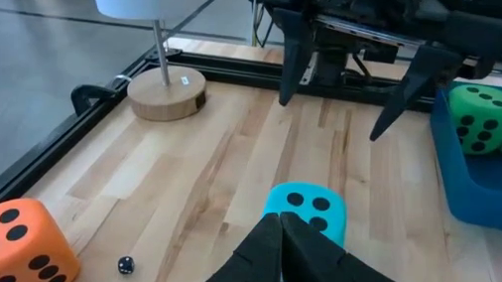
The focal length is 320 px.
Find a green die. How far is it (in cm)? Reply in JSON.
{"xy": [482, 105], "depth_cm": 44.4}
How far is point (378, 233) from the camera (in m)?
0.387
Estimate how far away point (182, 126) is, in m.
0.539
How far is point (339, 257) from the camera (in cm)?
7.3
